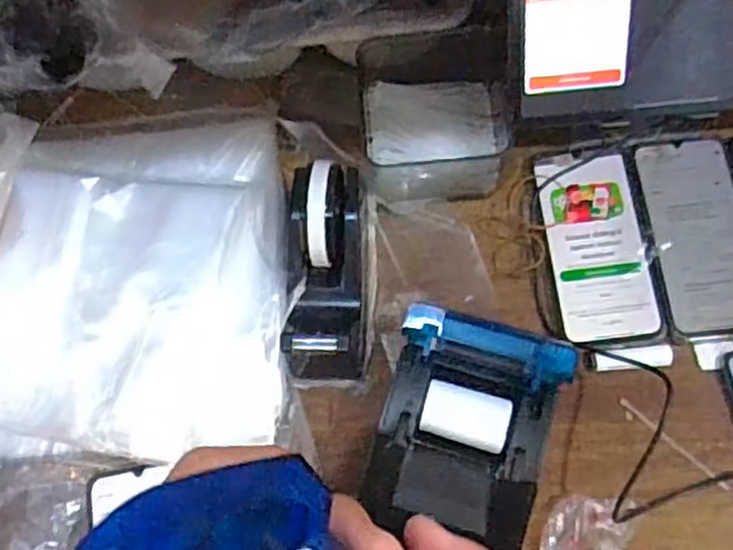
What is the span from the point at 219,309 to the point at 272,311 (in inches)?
1.58

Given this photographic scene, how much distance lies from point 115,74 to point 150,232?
0.122 meters

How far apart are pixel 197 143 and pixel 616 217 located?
359 mm

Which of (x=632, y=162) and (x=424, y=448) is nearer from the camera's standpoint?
(x=424, y=448)

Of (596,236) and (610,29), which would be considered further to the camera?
(596,236)

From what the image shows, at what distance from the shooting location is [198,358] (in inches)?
21.56

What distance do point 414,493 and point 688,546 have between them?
20.5 cm

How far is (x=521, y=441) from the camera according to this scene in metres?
0.484

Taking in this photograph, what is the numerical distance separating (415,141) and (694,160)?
229mm

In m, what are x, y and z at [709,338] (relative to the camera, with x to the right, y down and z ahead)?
(0.261, 0.048, 0.557)

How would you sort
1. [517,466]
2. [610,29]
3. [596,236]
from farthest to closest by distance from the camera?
[596,236]
[610,29]
[517,466]

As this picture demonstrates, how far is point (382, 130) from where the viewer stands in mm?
628

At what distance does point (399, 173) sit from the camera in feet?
1.952

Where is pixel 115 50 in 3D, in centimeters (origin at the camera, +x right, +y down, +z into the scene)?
(-18.9, -16.9, 55.4)

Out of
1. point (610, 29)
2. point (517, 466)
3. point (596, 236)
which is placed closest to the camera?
point (517, 466)

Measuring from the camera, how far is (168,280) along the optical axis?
1.834 feet

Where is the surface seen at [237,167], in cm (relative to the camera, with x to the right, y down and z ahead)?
(-10.8, -9.1, 61.7)

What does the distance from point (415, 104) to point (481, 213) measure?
0.110 metres

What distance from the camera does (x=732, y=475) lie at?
529 millimetres

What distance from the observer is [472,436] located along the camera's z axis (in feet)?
1.605

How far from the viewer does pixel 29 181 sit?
60.8 centimetres

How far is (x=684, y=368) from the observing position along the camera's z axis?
555 mm

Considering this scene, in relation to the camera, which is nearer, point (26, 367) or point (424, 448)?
point (424, 448)
